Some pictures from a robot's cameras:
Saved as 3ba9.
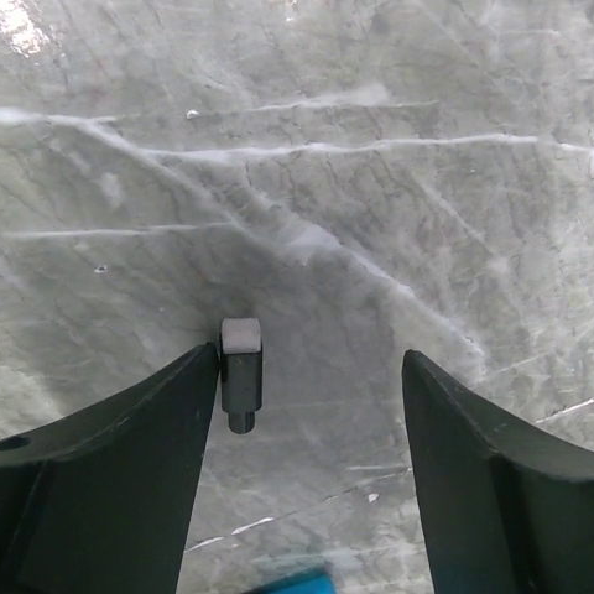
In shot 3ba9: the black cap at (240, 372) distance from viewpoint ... 14.8 cm
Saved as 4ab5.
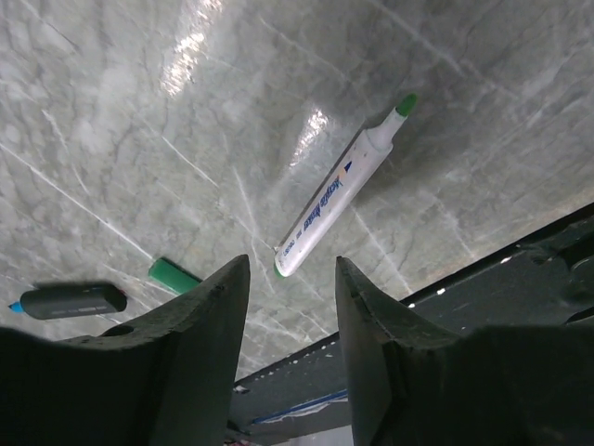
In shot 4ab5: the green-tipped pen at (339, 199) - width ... 1.5 cm
